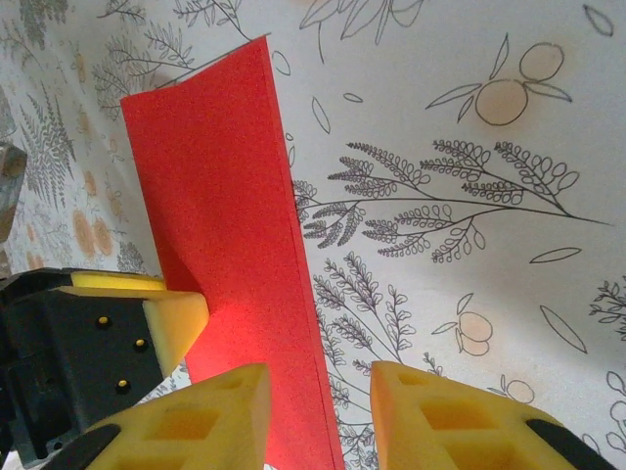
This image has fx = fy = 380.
Question: Check whether the distance from the camera to the point at <481, 361> is below 30cm. True or false?
Answer: True

Question: How far does the paper located at <225, 225> sit from the point at <481, 361>? Answer in cm. Just the number.
Answer: 12

Question: What's the spatial distance between the point at <303, 156> and the point at <210, 117>? Answer in cm. Just the number.
Answer: 5

Question: Need to know if the point at <606, 112> is further from the camera than the point at <210, 117>. True or false?
Answer: False

